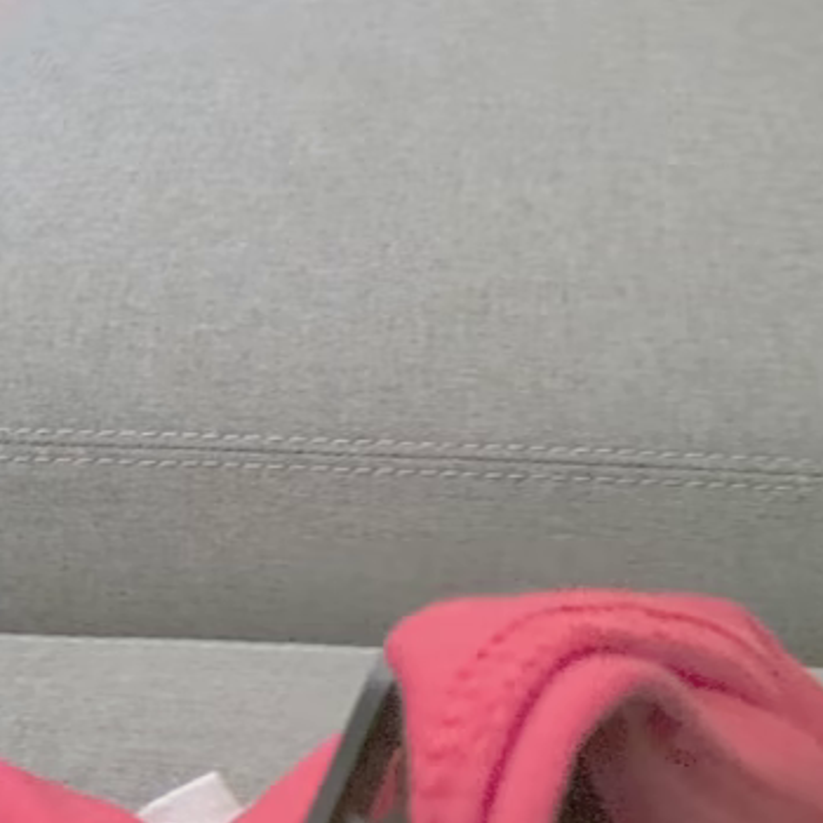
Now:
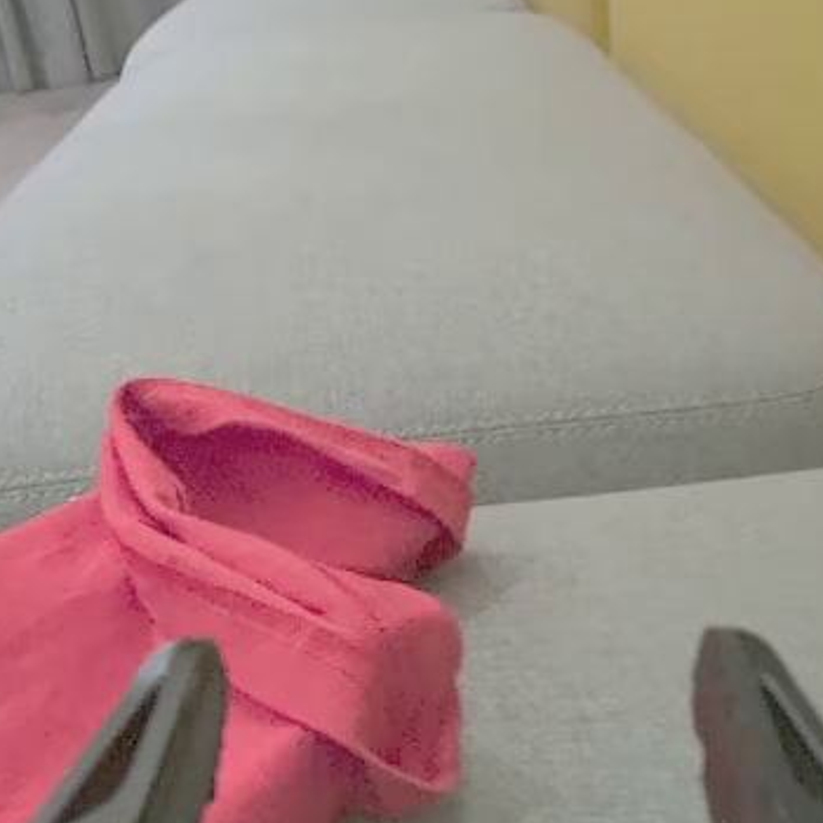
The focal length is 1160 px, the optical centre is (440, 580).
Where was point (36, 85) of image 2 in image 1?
out of view
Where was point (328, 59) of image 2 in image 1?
out of view
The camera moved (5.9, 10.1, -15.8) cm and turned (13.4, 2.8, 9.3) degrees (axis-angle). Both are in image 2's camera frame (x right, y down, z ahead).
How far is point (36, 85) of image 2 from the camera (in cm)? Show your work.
Match in image 1: out of view, so can't triangulate
Estimated depth ≈ 331.2 cm
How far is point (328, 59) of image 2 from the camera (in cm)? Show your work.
Match in image 1: out of view, so can't triangulate
Estimated depth ≈ 108.0 cm
